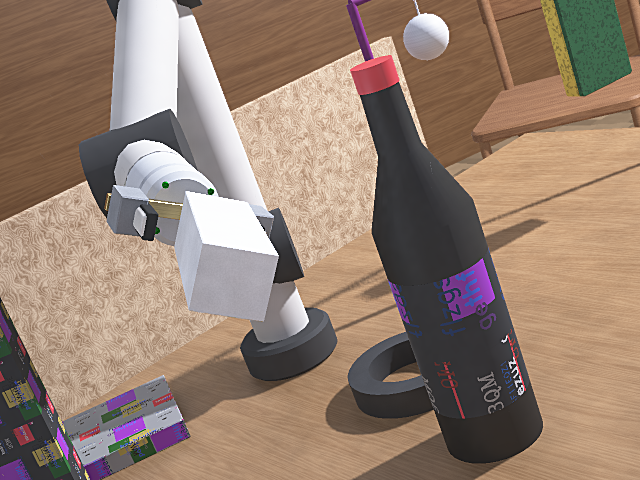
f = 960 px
Please report the distance between the lens and the box at pixel (127, 429). Answer in millimeters. A rough figure will do. Leave out the unit.
929
Find the distance between the block at pixel (224, 258) and the camera. Answer in millimeters. A rough figure will do. Leave out the unit.
542
Can you tell me which is farther away, the bottle at pixel (445, 284) or the ball at pixel (426, 37)?
ball
Camera-to-spot at pixel (542, 313) range, in millimeters? A rough figure will do. Leave out the unit.
901
